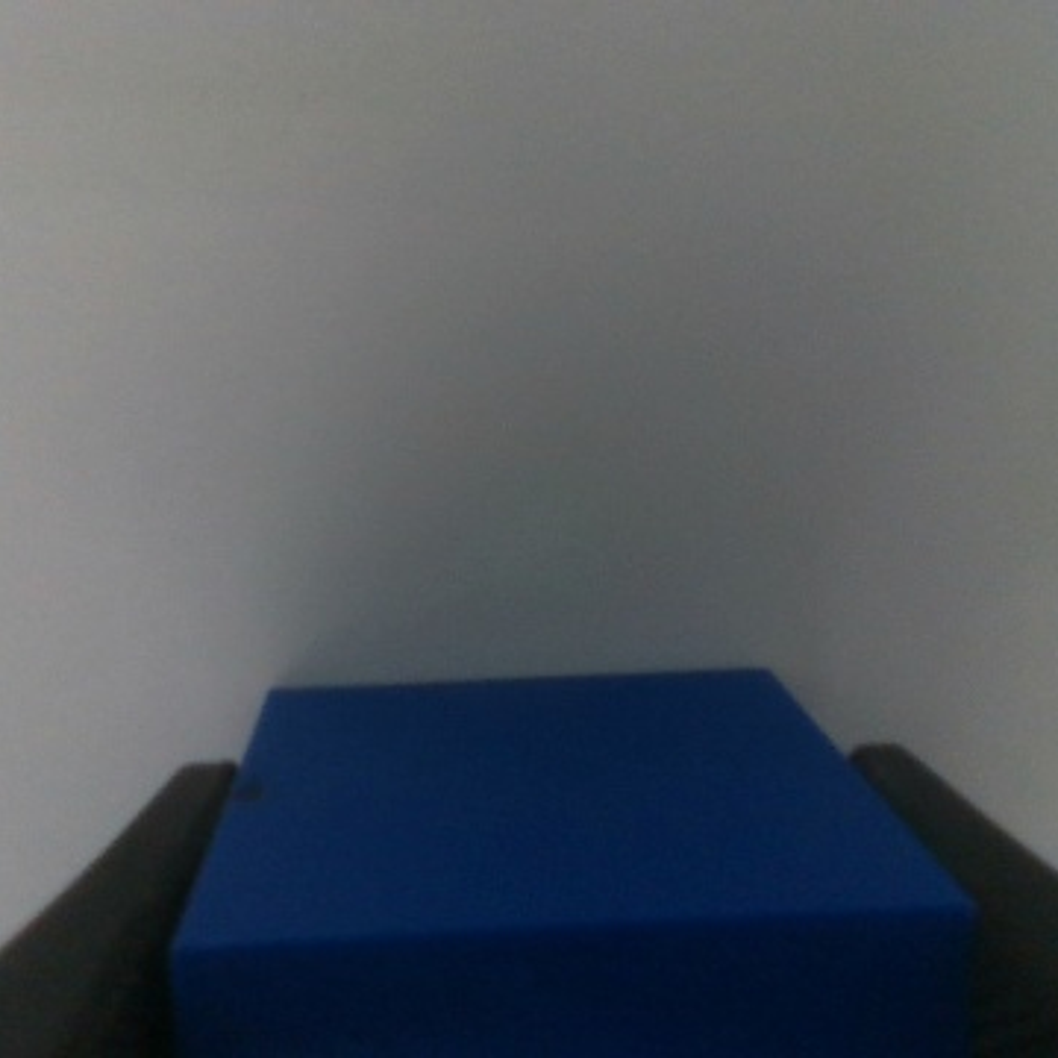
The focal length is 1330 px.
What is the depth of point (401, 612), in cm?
13.0
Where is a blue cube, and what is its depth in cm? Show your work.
Pixel: (583, 865)
Edge pixels: (207, 864), (936, 864)
Apparent size = 936 - 207 = 729 px
True size ≈ 5.2 cm
Depth = focal length · true size / apparent size = 1330 · 5.2 / 729 = 9.5 cm
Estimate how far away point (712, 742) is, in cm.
12.0
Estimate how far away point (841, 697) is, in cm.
13.5
